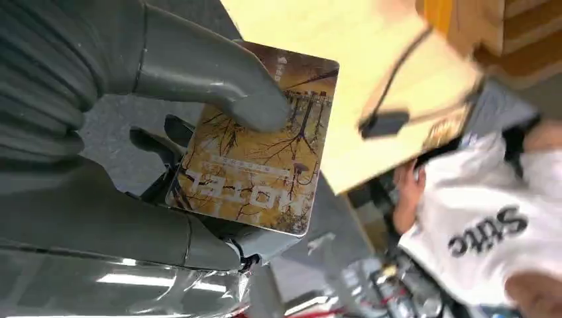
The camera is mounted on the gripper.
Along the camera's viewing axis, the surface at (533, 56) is 9.7 inches out.
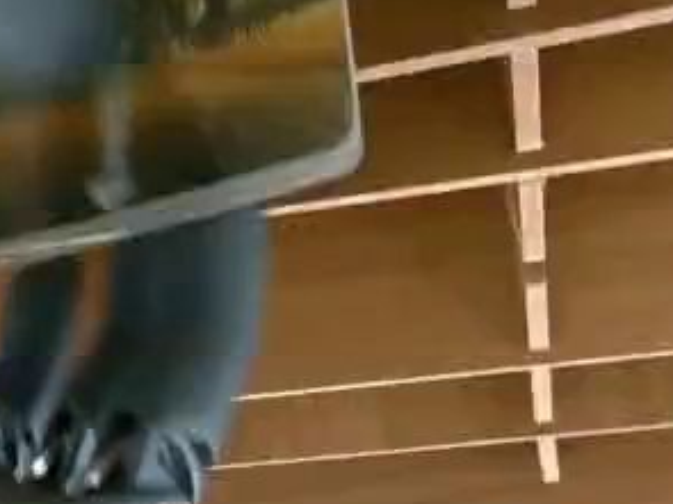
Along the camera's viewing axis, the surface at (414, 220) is 8.1 inches out.
